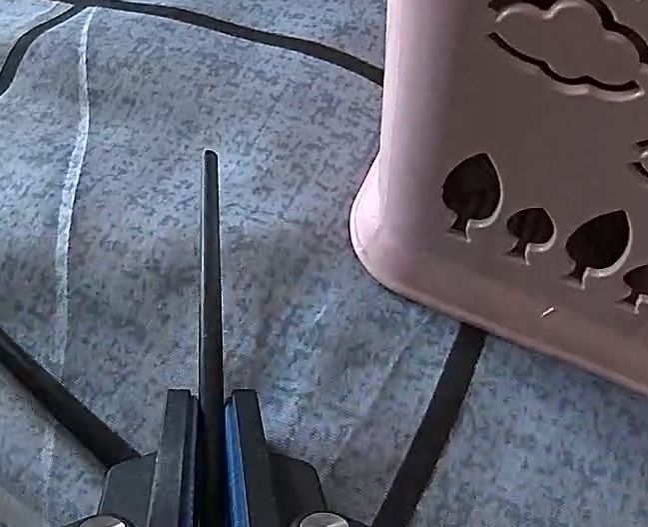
Which object, the thin black chopstick located at column 209, row 285 or the pink chopstick basket located at column 588, row 145, has more distance to the camera?
It would be the thin black chopstick.

Which object, pixel column 175, row 468 or the blue checked tablecloth located at column 29, row 225, has more distance to the camera?
It would be the blue checked tablecloth located at column 29, row 225.

Which object, pixel column 547, row 394 or pixel column 348, row 79, has more distance to the camera?
It would be pixel column 348, row 79.

Which object, pixel column 583, row 154 or pixel column 249, row 359, has more distance to the camera?
It would be pixel column 249, row 359.

